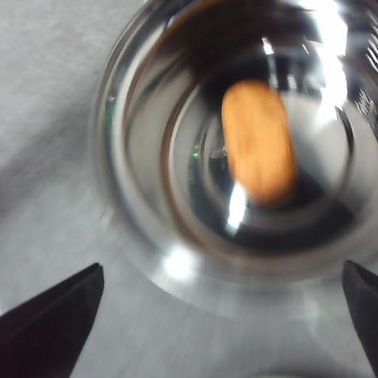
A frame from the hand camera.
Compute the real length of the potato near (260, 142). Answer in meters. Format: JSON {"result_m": 0.101}
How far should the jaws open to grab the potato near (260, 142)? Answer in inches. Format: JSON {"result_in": 1.9}
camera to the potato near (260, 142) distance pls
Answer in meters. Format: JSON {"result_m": 0.256}
